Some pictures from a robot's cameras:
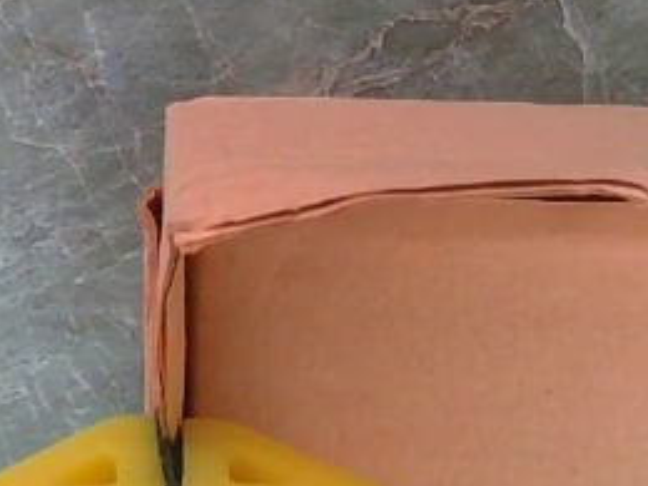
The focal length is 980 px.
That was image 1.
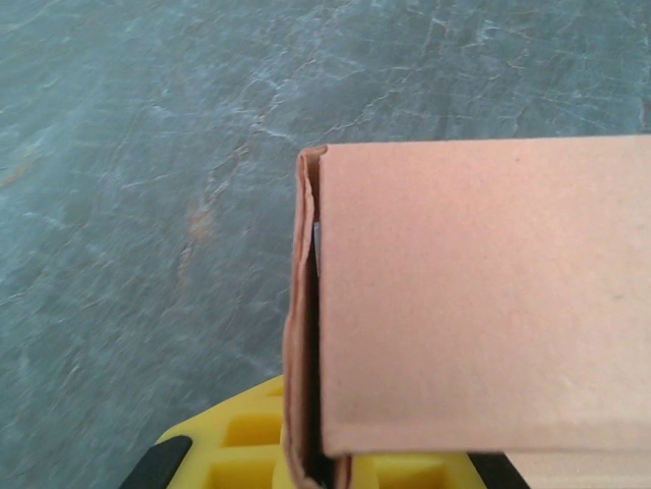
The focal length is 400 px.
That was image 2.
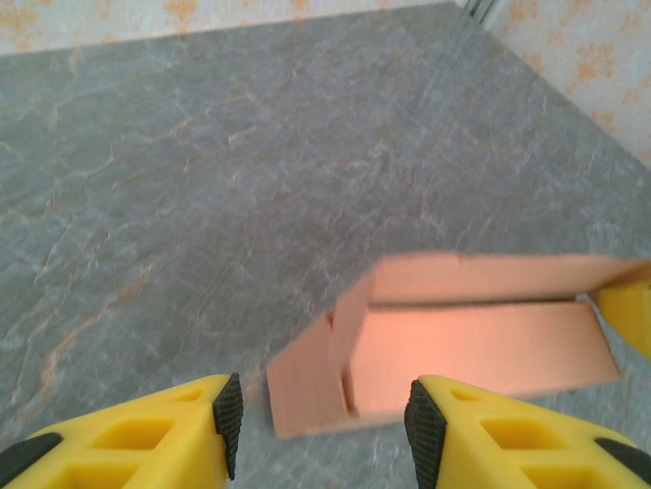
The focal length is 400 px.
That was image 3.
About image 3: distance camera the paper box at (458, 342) 16.8 cm
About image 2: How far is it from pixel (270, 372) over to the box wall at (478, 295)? 10.4 cm
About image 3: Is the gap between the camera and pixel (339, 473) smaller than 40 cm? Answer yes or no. Yes
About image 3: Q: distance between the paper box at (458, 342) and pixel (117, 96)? 33.8 cm
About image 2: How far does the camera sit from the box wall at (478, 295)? 5.1 cm
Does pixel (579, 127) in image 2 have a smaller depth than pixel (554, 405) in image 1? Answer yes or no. No
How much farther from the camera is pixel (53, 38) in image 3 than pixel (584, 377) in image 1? 22.9 cm
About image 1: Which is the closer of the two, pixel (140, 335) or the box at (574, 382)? The box at (574, 382)
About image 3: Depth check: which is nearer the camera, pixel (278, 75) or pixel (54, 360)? Pixel (54, 360)
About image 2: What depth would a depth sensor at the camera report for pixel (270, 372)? 14.0 cm
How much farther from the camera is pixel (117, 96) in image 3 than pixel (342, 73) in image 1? 14.2 cm
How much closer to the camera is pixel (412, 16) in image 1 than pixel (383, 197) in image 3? 15.7 cm
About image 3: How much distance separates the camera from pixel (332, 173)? 35.9 cm
